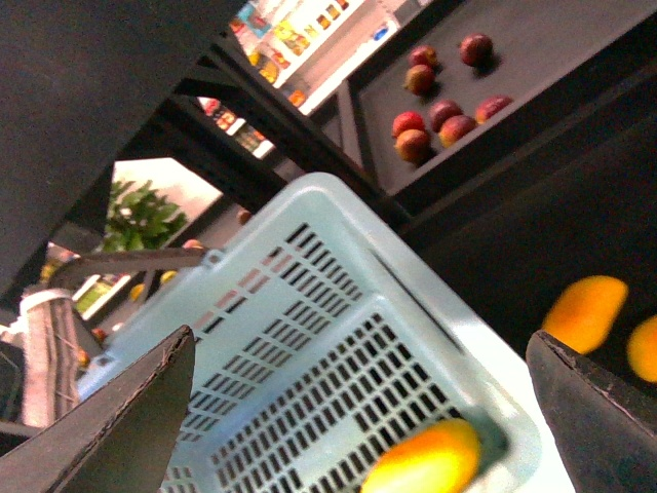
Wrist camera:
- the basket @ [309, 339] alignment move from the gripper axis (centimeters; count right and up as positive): -3.2, -27.0
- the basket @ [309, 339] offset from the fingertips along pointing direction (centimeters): 29.9
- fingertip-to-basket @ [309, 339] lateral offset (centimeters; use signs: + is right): -3.2
